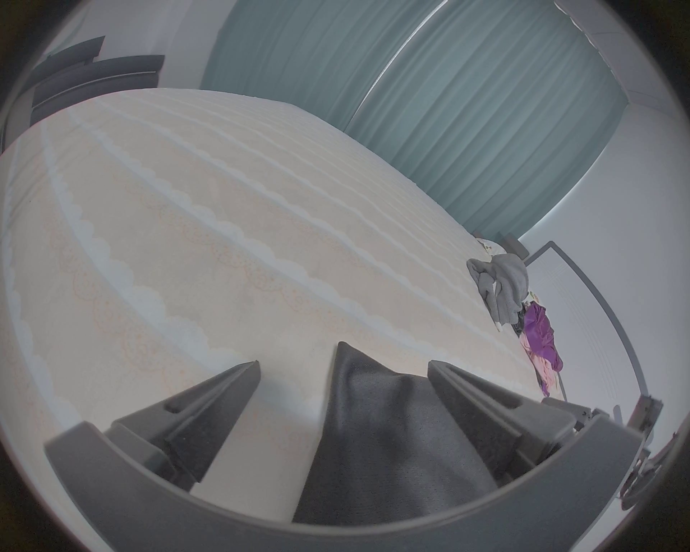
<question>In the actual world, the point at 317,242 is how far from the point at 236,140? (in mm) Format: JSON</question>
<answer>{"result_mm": 223}</answer>
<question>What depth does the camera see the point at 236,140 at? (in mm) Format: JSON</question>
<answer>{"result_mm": 215}</answer>
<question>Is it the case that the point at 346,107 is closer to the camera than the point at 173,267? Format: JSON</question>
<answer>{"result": false}</answer>
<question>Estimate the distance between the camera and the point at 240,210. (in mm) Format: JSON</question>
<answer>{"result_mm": 142}</answer>
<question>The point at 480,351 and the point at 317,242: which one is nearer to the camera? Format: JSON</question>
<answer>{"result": "point at 317,242"}</answer>
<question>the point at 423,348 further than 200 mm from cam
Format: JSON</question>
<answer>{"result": false}</answer>
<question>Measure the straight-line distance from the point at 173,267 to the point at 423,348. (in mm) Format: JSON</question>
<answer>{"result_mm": 205}</answer>
